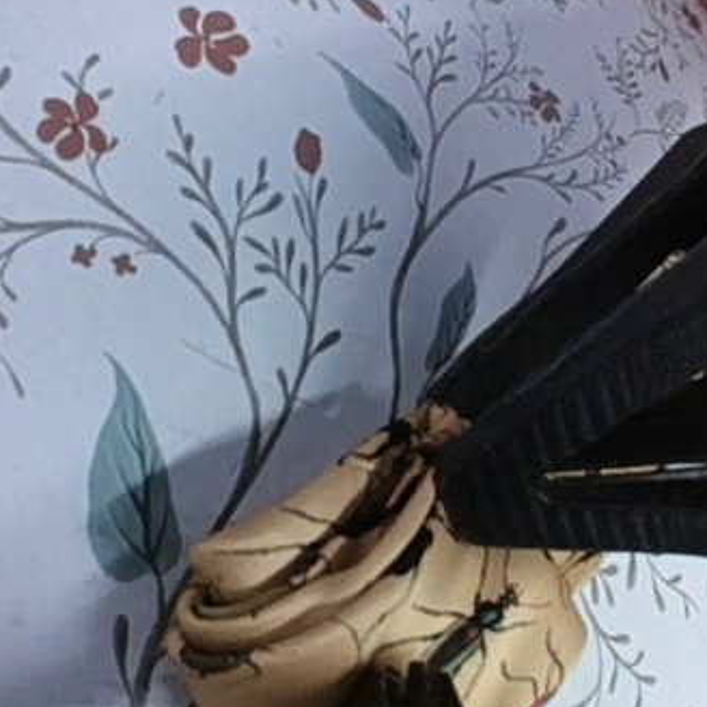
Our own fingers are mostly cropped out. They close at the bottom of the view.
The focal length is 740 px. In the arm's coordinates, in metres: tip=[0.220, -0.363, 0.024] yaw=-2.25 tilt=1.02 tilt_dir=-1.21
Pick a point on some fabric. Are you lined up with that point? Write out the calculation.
Fabric: at (350, 576)
Spot straight below the gripper: (323, 687)
Offset right in the picture ~ -0.012 m, after correcting for the viewing angle (in raw pixels, the point is right of the landing spot)
Offset up in the picture ~ 0.018 m
Picture right, in the arm's axes = (cos(yaw), sin(yaw)) = (cos(-2.25), sin(-2.25)) = (-0.628, -0.778)
Picture up, in the arm's axes = (-sin(yaw), cos(yaw)) = (0.778, -0.628)
Move = offset right * picture right + offset up * picture up = -0.012 * (-0.628, -0.778) + 0.018 * (0.778, -0.628) = (0.022, -0.002) m
Goal = tip + move = (0.220, -0.363) + (0.022, -0.002) = (0.242, -0.365) m
Distance to move = sqrt(0.022**2 + (-0.002)**2) = 0.022 m
Lined up (within 0.02 m)? 0.022 >= 0.02, so no
